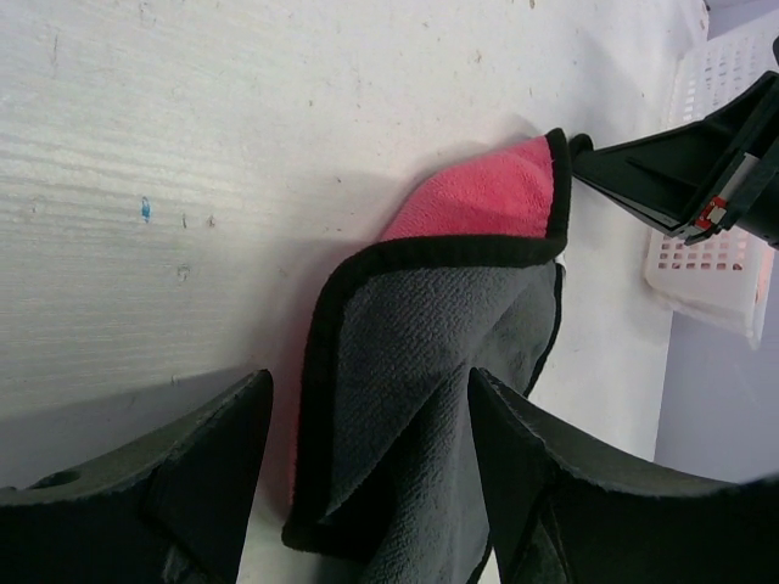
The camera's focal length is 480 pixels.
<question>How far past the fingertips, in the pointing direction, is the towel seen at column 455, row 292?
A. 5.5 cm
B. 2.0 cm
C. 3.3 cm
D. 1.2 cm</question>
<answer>C.</answer>
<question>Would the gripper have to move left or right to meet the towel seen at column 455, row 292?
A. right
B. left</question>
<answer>A.</answer>
